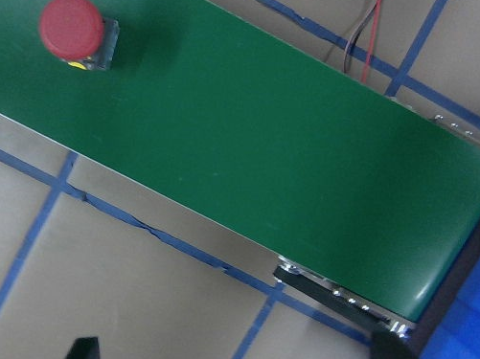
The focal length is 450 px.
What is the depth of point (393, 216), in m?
0.363
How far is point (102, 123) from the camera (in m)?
0.345
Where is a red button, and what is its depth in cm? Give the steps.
Location: (70, 19)
Opposite edges: (39, 27), (102, 27)
Apparent size = 102 - 39 = 63 px
Actual size ≈ 4.0 cm
Depth = focal length × actual size / apparent size = 450 × 4.0 / 63 = 28.6 cm
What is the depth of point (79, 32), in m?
0.286
